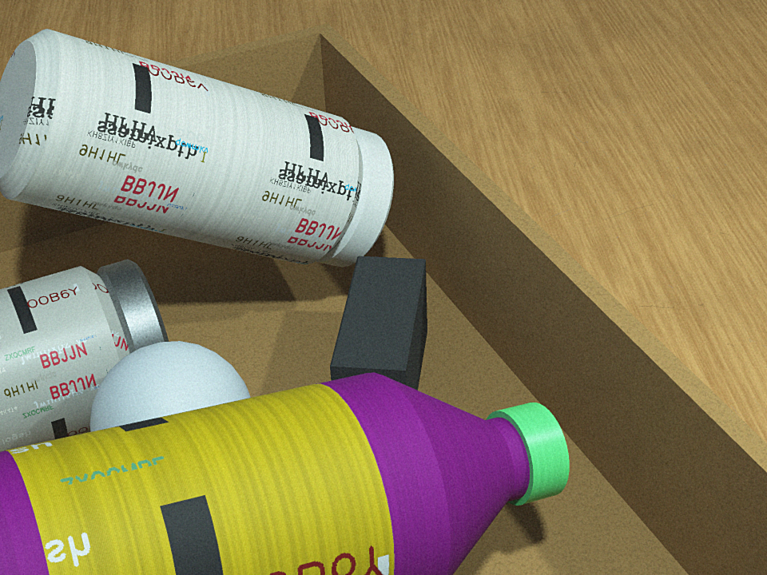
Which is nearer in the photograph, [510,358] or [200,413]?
[200,413]

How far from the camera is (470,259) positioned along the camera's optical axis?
0.525 metres

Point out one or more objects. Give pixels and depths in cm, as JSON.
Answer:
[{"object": "jar", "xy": [187, 155], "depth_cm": 46.3}]

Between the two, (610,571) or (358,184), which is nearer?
(610,571)

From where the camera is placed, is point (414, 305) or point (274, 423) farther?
point (414, 305)

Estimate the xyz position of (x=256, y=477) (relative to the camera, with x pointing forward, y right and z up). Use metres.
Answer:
(0.329, -0.033, -0.049)

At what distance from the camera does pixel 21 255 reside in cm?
60.1

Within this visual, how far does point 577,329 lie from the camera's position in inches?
17.94

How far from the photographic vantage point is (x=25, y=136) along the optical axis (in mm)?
439

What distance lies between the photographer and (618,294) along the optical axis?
1.848ft

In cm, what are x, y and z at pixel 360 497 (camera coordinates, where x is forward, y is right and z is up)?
(33.7, -0.6, -5.6)

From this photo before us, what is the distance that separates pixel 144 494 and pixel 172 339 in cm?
23.1

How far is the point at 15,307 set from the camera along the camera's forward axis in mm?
464

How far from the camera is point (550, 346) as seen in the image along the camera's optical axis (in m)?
0.480

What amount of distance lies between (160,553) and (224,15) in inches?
21.74

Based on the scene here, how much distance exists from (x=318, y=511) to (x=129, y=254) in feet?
0.967

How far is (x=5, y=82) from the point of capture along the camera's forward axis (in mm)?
472

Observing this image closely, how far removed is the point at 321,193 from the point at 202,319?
0.097m
